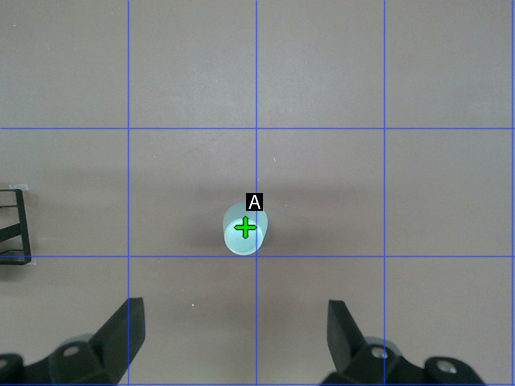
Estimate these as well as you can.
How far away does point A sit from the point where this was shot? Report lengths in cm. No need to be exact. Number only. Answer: 45
